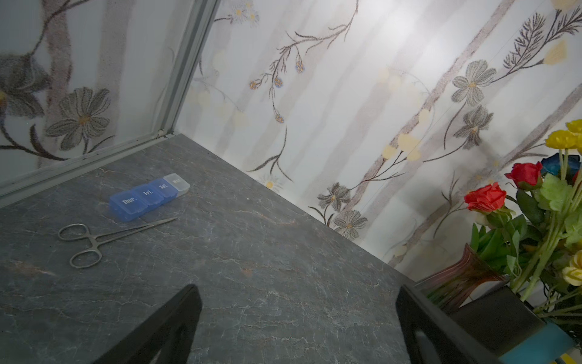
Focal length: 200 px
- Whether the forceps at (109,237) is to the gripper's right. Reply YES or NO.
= NO
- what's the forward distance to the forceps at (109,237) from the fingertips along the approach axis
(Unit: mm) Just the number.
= 134
